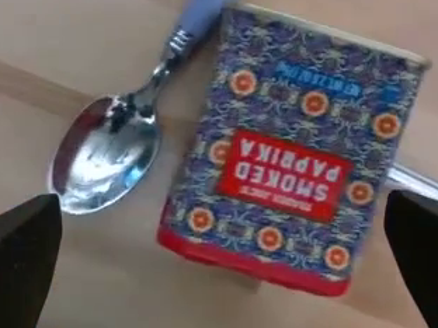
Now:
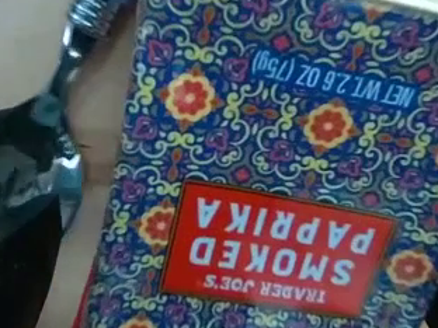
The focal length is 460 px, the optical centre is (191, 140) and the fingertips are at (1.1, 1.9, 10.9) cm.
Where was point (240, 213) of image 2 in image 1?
[265, 149]
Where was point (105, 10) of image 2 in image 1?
[190, 42]
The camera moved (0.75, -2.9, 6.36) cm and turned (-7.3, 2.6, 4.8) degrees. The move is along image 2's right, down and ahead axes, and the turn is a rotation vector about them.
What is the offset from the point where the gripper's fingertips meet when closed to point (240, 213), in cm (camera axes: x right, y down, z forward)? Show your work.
Match in image 1: (265, 149)
Lens distortion: small
Corrected for the turn = (265, 149) rotated by (7.3, -2.6, -4.8) degrees = (242, 85)
Shift in y = 85 − 213 = -128 px
Pixels from centre = 85 − 140 = -55 px
Depth = (focal length × move down − pixels from centre × move ahead) ÷ shift = (460 × (-2.9) − (-55) × 6.36) ÷ (-128) = (-1334 − (-349.8)) ÷ (-128) = -984.2 ÷ (-128) = 7.7 cm
Right of the camera = (x − centre x) × depth ÷ focal length = (240 − 191) × 7.7 ÷ 460 = 0.8 cm
Down from the camera = (y − centre y) × depth ÷ focal length = (213 − 140) × 7.7 ÷ 460 = 1.2 cm
From the fingertips = (right, down, depth) − fingertips = (0.8, 1.2, 7.7) − (1.1, 1.9, 10.9) = (-0.3, -0.7, -3.2) cm
Between the fingers? maybe
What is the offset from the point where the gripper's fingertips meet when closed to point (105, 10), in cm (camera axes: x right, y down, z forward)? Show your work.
Match in image 1: (190, 42)
Lens distortion: small
Corrected for the turn = (190, 42) rotated by (7.3, -2.6, -4.8) degrees = (158, -20)
Shift in x = 158 − 105 = 53 px
Pixels from centre = 158 − 191 = -33 px
Depth = (focal length × move right − pixels from centre × move ahead) ÷ shift = (460 × 0.75 − (-33) × 6.36) ÷ 53 = (345 − (-209.88)) ÷ 53 = 554.88 ÷ 53 = 10.5 cm
Right of the camera = (x − centre x) × depth ÷ focal length = (105 − 191) × 10.5 ÷ 460 = -2.0 cm
Down from the camera = (y − centre y) × depth ÷ focal length = (10 − 140) × 10.5 ÷ 460 = -3.0 cm
From the fingertips = (right, down, depth) − fingertips = (-2.0, -3.0, 10.5) − (1.1, 1.9, 10.9) = (-3.1, -4.9, -0.4) cm
Between the fingers? no
